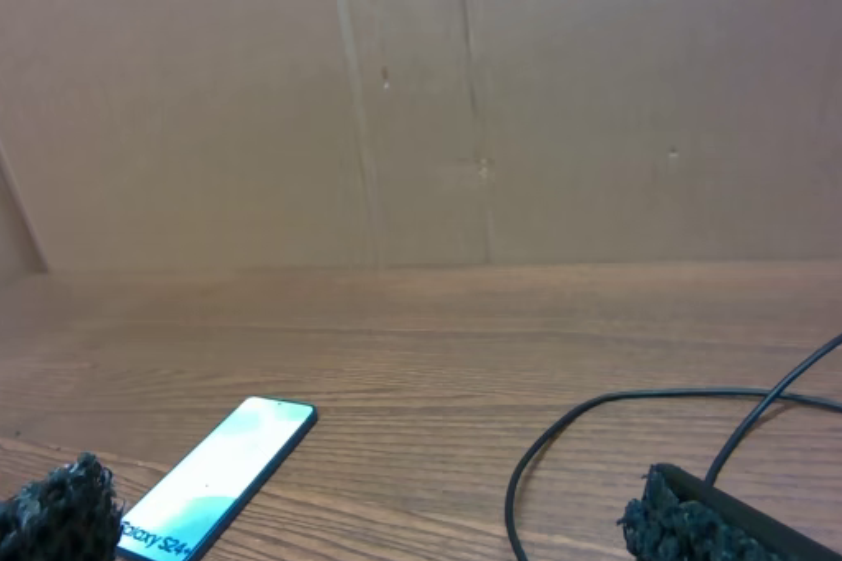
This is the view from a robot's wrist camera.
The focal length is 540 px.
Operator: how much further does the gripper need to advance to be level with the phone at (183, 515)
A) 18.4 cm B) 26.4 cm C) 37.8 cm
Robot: A) 18.4 cm
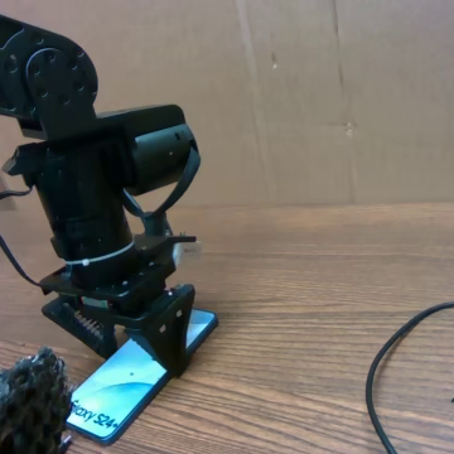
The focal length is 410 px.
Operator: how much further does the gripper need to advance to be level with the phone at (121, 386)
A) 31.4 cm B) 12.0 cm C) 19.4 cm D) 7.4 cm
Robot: C) 19.4 cm
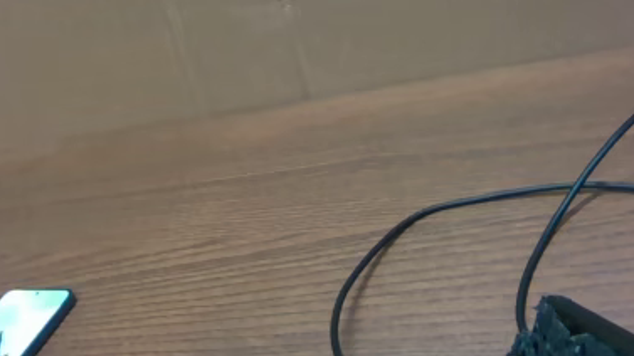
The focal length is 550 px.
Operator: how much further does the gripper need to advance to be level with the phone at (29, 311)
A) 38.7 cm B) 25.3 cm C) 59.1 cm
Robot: B) 25.3 cm
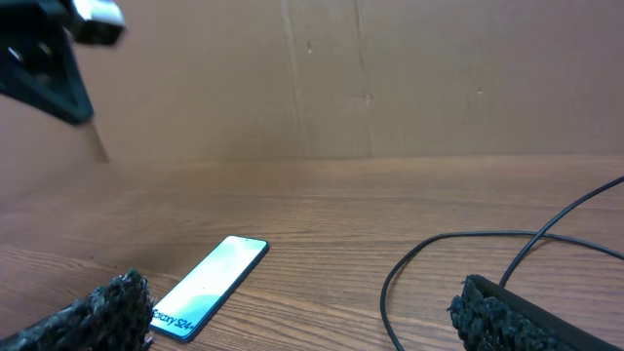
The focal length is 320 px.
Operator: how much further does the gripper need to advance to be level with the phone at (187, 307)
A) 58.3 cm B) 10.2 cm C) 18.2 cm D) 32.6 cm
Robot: C) 18.2 cm
